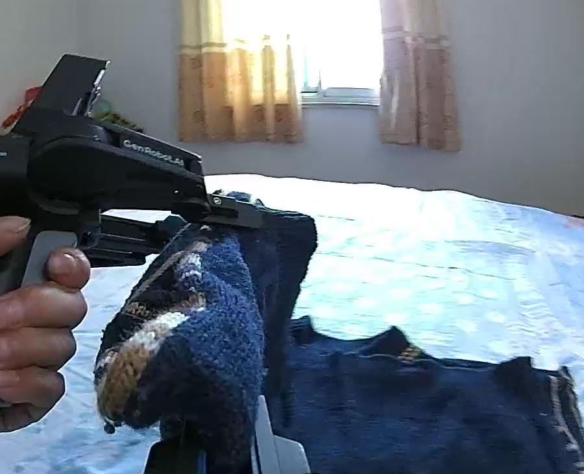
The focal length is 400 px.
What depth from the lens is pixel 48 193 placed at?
0.14 m

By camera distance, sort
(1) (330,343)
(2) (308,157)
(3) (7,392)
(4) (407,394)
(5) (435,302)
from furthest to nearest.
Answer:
(2) (308,157)
(5) (435,302)
(1) (330,343)
(4) (407,394)
(3) (7,392)

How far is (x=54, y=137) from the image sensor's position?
0.14 m

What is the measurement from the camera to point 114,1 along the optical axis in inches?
88.01

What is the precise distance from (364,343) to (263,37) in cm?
204.2

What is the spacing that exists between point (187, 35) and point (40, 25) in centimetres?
106.3

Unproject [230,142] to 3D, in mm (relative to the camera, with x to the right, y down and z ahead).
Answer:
(-344, -553, 2268)

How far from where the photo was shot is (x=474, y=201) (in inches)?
46.47

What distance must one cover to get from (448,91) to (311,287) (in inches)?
67.01

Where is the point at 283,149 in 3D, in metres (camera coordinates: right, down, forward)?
(-0.035, -0.490, 2.201)

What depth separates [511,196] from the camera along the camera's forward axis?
1.90 metres

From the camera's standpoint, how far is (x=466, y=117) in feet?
6.17

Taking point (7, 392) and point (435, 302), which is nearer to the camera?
point (7, 392)

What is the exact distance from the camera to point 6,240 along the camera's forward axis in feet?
0.42

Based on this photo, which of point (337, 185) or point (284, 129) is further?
point (284, 129)

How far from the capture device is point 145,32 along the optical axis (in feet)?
7.36

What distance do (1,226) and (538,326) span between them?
1.837 ft

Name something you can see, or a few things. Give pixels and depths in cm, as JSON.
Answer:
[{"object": "small navy knit sweater", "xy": [445, 441], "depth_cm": 25.6}, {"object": "blue dotted bedsheet", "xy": [477, 260], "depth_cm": 66.3}]
